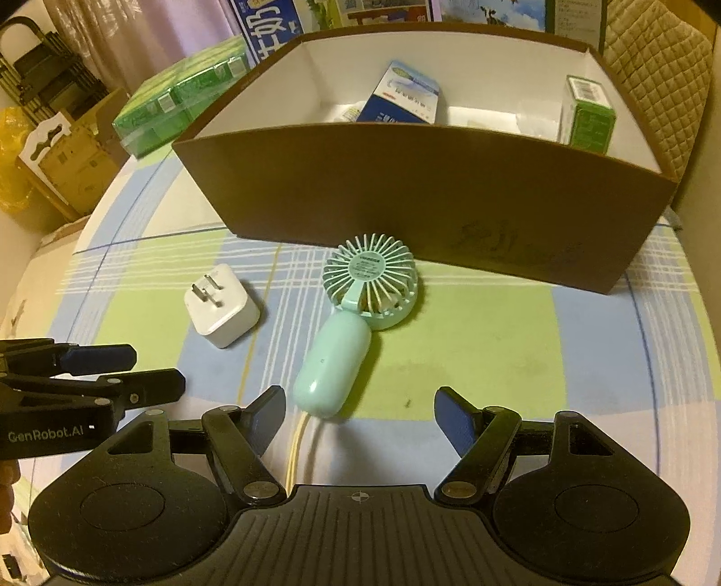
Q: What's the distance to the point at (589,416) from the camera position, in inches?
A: Around 6.8 inches.
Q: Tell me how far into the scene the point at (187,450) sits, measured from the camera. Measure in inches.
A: It's 3.1 inches away.
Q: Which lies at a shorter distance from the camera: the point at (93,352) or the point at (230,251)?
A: The point at (93,352), by the look of it.
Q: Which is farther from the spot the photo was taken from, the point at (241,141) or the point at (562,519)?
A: Probably the point at (241,141).
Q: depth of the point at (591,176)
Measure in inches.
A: 5.2 inches.
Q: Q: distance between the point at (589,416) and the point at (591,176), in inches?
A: Roughly 5.7 inches in a straight line.
